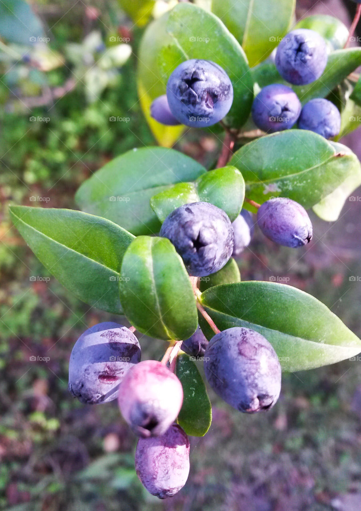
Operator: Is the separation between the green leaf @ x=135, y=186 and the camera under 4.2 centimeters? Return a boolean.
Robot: False
